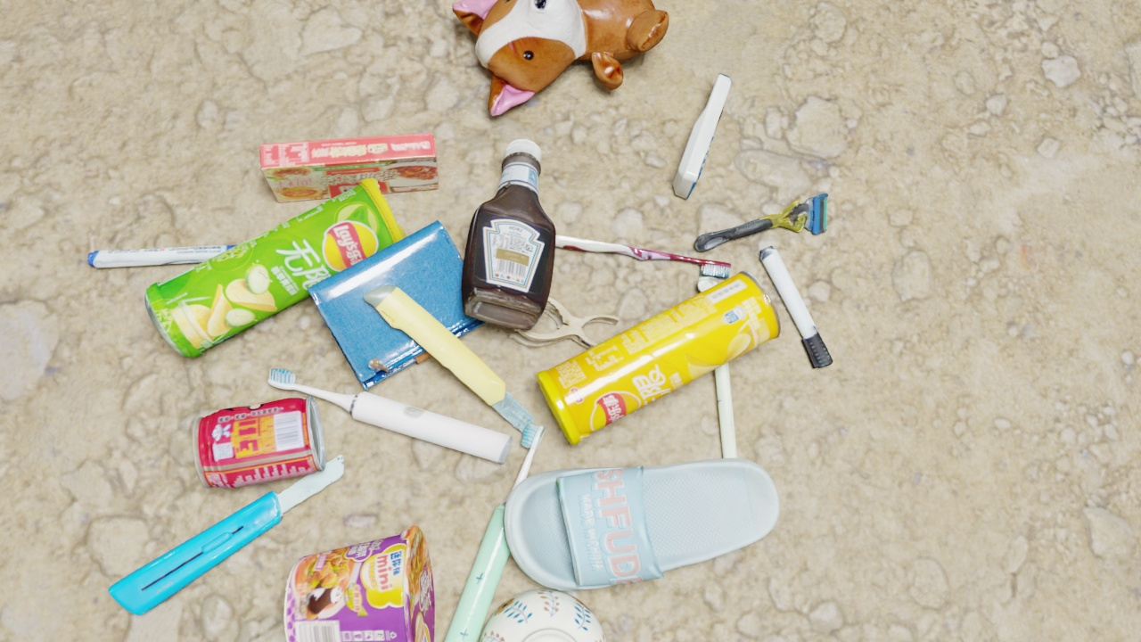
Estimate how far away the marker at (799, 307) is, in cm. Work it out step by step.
Opposite edges: (766, 248), (825, 367)
Real size parallel to the image plane ≈ 13.0 cm
Size in pixels = sqrt((825 - 766)^2 + (367 - 248)^2) = 133 px
Focal length ≈ 820 px
Distance = focal length * real size / size in pixels = 820 * 13.0 / 133 = 80.2 cm
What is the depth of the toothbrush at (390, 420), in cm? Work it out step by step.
Opposite edges: (268, 377), (509, 451)
Real size parallel to the image plane ≈ 22.2 cm
Size in pixels = sqrt((509 - 268)^2 + (451 - 377)^2) = 252 px
Distance = focal length * real size / size in pixels = 820 * 22.2 / 252 = 72.2 cm
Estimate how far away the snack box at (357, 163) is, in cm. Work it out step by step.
Opposite edges: (263, 173), (437, 162)
Real size parallel to the image plane ≈ 16.0 cm
Size in pixels = sqrt((437 - 263)^2 + (173 - 162)^2) = 174 px
Distance = focal length * real size / size in pixels = 820 * 16.0 / 174 = 75.4 cm
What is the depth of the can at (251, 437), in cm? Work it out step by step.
Opposite edges: (193, 454), (322, 432)
Real size parallel to the image plane ≈ 10.9 cm
Size in pixels = sqrt((322 - 193)^2 + (454 - 432)^2) = 131 px
Distance = focal length * real size / size in pixels = 820 * 10.9 / 131 = 68.2 cm
